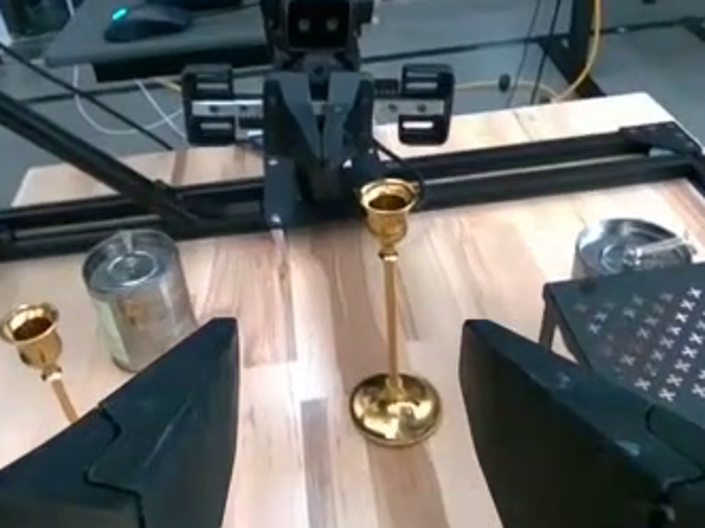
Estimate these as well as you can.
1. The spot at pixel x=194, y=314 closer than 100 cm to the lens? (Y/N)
Y
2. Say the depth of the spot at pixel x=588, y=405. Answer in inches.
It's 3.0 in away.
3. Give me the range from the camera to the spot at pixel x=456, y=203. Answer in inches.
I'd estimate 27.8 in.
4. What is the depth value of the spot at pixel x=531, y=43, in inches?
Its depth is about 118.0 in.
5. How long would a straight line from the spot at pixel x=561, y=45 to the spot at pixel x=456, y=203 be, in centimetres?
Straight line: 241.8 cm.
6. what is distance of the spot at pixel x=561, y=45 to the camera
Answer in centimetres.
I'd estimate 284.8 cm.
